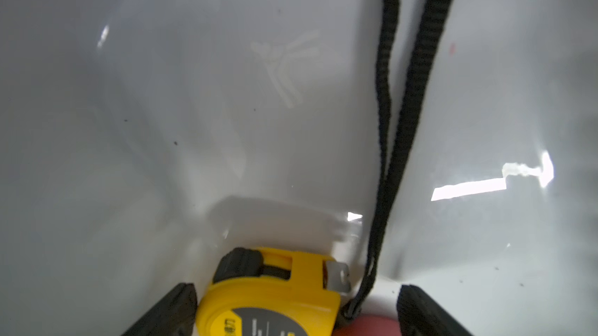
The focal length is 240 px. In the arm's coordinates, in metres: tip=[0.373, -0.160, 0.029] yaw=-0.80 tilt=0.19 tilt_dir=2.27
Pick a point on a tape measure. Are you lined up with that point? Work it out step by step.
Tape measure: at (269, 306)
Going straight down, the gripper lands at: (297, 299)
Error right in the picture ≈ -0.008 m
Error up in the picture ≈ 0.010 m, ignoring height (the point only appears below the landing spot because of the viewpoint)
Picture right, in the arm's axes = (cos(yaw), sin(yaw)) = (cos(-0.80), sin(-0.80)) = (0.697, -0.717)
Picture up, in the arm's axes = (-sin(yaw), cos(yaw)) = (0.717, 0.697)
Move = error right × picture right + error up × picture up = -0.008 × (0.697, -0.717) + 0.010 × (0.717, 0.697) = (0.002, 0.013) m
Goal = tip + move = (0.373, -0.160) + (0.002, 0.013) = (0.375, -0.147) m
Length of the move = √(0.002² + 0.013²) = 0.013 m
Lined up (within 0.02 m)? 0.013 < 0.02, so yes
